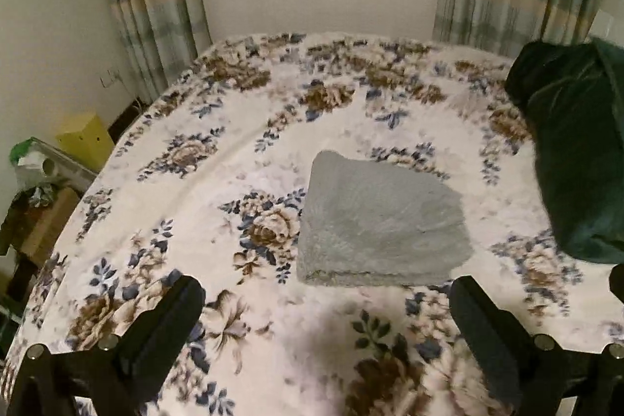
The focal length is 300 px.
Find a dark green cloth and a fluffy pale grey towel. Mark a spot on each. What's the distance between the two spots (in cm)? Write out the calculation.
Dark green cloth: pixel (580, 104), depth ≈ 53.8 cm
Fluffy pale grey towel: pixel (375, 224), depth ≈ 54.4 cm
Difference in the image plane ≈ 61.5 cm
Depth difference = 54.4 - 53.8 = 0.6 cm
Straight-line distance = sqrt(difference in the image plane^2 + depth difference^2) = sqrt(61.5^2 + 0.6^2) = 61.5 cm
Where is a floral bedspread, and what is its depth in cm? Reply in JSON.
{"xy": [306, 389], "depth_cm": 35.3}
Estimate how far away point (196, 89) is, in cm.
95.7
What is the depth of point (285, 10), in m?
1.426
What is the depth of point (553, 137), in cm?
60.3
